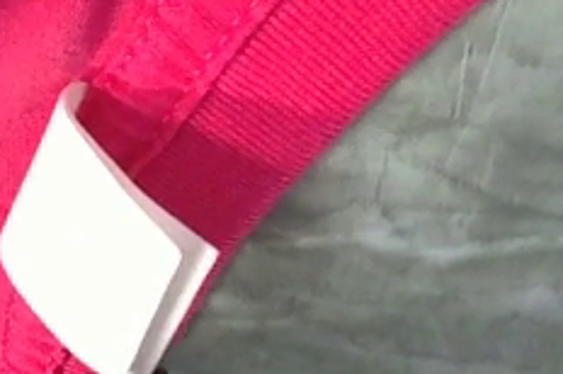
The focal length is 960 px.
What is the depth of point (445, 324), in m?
0.122
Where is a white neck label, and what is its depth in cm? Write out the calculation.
Pixel: (105, 263)
Edges: (31, 166), (172, 340)
Span in pixels = sqrt((172 - 31)^2 + (340 - 166)^2) = 224 px
Actual span: about 2.9 cm
Depth = focal length * actual span / span in pixels = 960 * 2.9 / 224 = 12.4 cm
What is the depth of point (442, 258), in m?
0.116
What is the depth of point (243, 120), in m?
0.109
